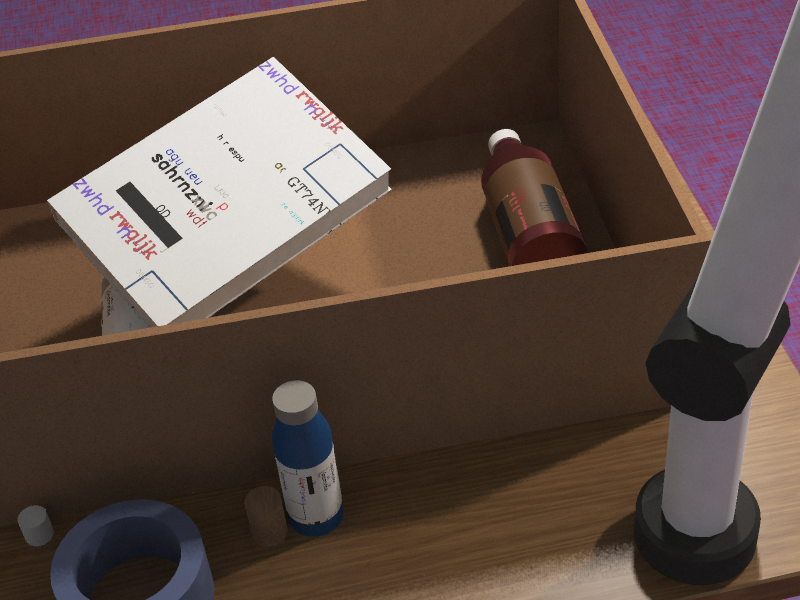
**Question:** Is the spot at (401, 197) nearer the camera than the book @ (220, 197), or is it the reverse?
**Answer:** book @ (220, 197)

**Question:** Does the bottle @ (306, 461) lie beyond 200 cm of the camera?
**Answer:** Nope.

**Question:** Checking: how far is the cylinder @ (266, 516) from my camera right now? (Unit: cm) Leave out the unit.
**Answer:** 98.3

**Question:** How far back from the lens is the spot at (439, 415)? (Unit: cm) Leave out the unit.
**Answer:** 103.9

